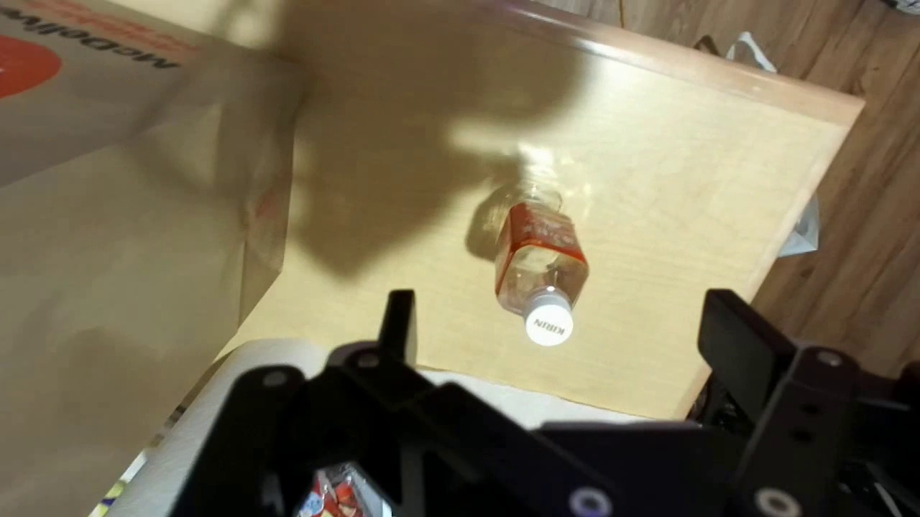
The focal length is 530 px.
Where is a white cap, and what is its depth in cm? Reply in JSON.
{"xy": [548, 314], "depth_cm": 33.3}
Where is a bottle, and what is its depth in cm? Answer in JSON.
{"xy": [541, 264], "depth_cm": 37.4}
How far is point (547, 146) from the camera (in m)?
0.498
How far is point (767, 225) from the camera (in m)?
0.515
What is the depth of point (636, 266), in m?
0.544
